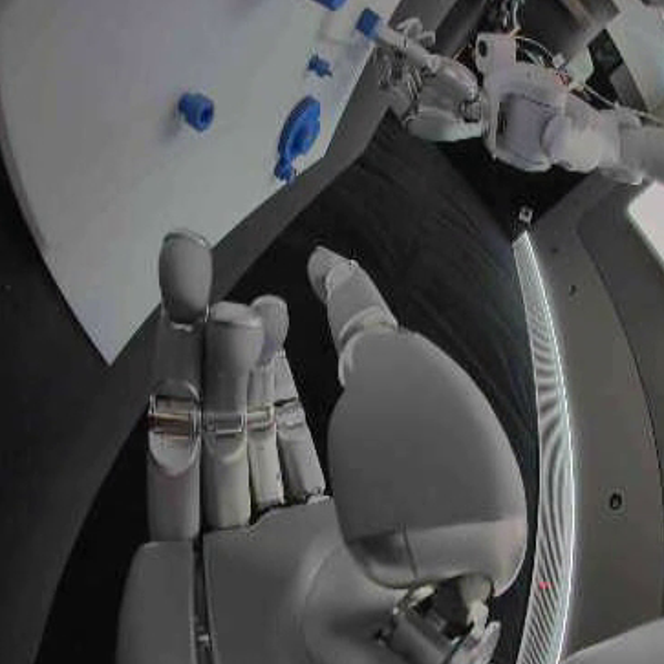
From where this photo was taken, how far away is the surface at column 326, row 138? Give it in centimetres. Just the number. 34.1
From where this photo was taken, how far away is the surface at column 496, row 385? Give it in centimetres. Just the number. 104.4
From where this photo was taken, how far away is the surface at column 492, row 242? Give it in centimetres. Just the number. 198.2
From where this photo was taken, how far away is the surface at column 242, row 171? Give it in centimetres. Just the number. 19.2
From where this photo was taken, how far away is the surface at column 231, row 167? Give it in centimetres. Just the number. 17.4
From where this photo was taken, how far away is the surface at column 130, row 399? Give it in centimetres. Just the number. 20.9
